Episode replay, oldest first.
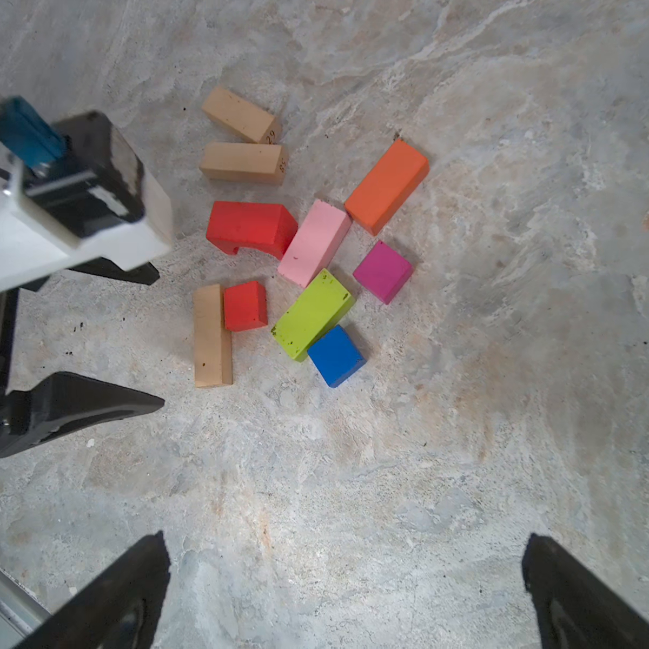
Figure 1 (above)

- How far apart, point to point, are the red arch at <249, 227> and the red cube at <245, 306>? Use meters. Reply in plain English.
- In the real scene, the red arch at <249, 227> and the red cube at <245, 306> are separated by 0.055 meters, point to point.
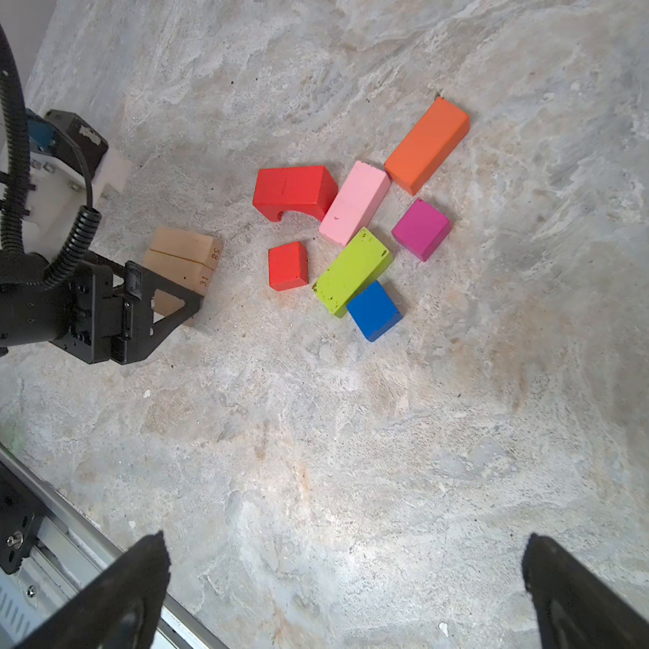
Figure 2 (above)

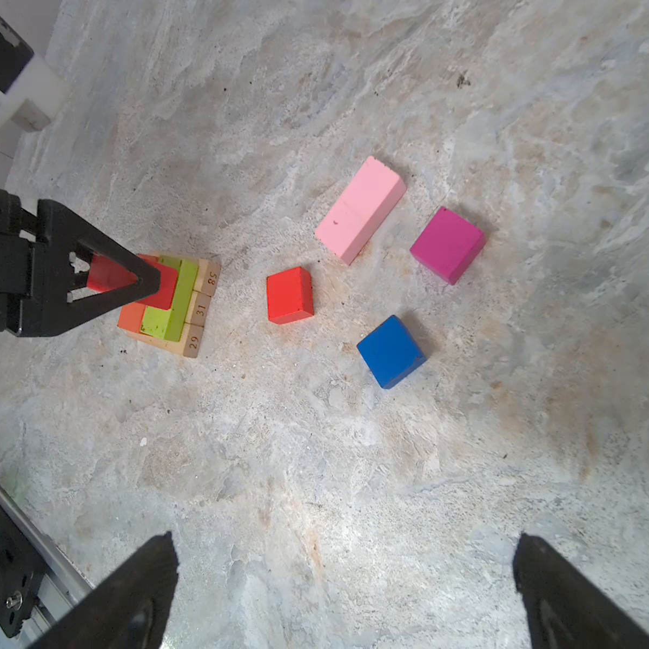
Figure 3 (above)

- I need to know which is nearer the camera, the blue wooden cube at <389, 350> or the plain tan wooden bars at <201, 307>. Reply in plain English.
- In the comparison between the blue wooden cube at <389, 350> and the plain tan wooden bars at <201, 307>, the closer to the camera is the blue wooden cube.
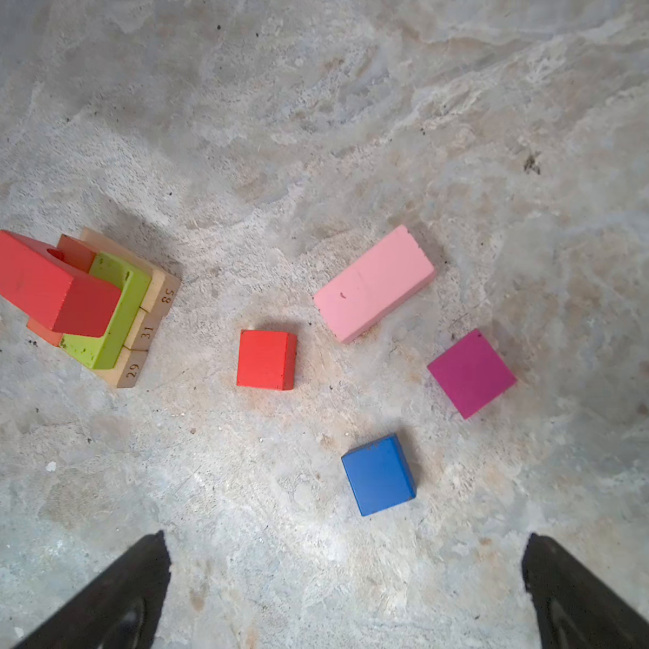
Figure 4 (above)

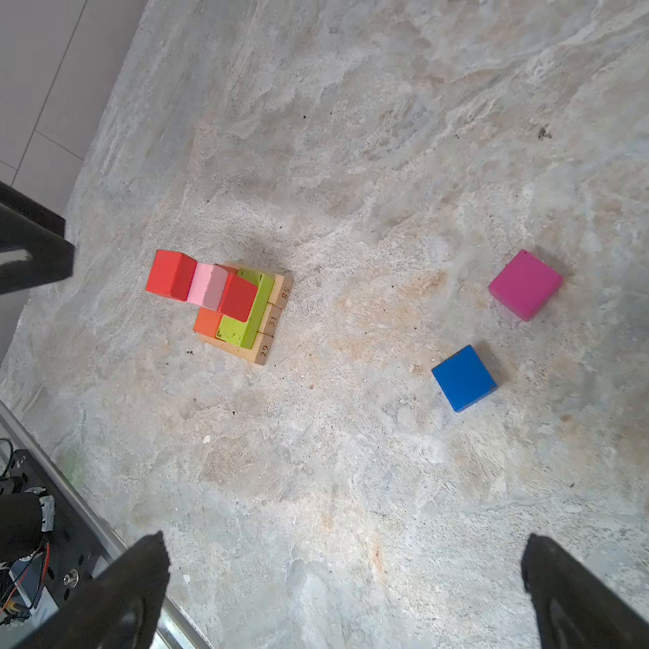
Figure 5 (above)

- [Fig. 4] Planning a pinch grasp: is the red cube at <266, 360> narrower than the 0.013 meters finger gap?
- nope
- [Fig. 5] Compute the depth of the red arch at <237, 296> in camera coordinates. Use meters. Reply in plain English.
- The distance between the lens and the red arch at <237, 296> is 0.283 meters.
